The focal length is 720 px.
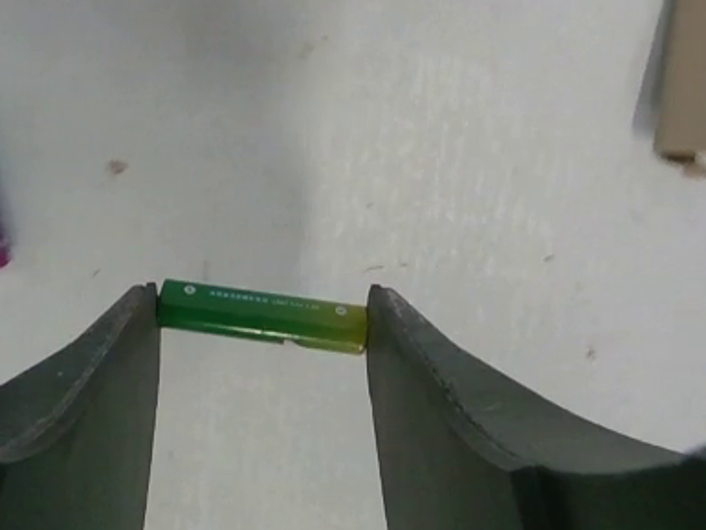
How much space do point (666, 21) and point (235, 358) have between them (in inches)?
5.75

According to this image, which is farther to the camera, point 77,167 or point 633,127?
point 633,127

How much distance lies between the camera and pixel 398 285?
8.04 inches

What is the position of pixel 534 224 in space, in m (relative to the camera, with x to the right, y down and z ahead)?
(0.049, -0.011, 0.205)

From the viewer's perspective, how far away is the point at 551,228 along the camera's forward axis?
206 millimetres

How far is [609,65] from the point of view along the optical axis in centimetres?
19.3

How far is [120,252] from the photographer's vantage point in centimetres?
18.7

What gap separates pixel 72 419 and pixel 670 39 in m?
0.175

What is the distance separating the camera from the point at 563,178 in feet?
0.662

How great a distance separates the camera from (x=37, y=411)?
81 millimetres

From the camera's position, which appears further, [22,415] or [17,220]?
[17,220]

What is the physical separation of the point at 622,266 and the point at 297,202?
0.313 feet

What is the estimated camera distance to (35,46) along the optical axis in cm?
16.6

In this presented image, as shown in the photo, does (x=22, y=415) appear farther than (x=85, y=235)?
No

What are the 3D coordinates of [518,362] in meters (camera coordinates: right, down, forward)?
(0.048, 0.028, 0.219)

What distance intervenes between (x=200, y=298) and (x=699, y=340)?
156 mm

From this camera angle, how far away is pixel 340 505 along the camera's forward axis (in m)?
0.226

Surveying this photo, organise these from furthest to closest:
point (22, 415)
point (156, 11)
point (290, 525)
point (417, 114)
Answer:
1. point (290, 525)
2. point (417, 114)
3. point (156, 11)
4. point (22, 415)

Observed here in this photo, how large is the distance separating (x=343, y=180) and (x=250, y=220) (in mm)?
27

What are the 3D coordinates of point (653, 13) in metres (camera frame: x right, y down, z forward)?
(0.077, -0.065, 0.190)

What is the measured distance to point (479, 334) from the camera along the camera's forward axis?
8.41 inches

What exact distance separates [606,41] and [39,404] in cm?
16.6

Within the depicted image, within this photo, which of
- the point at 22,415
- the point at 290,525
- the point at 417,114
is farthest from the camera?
the point at 290,525
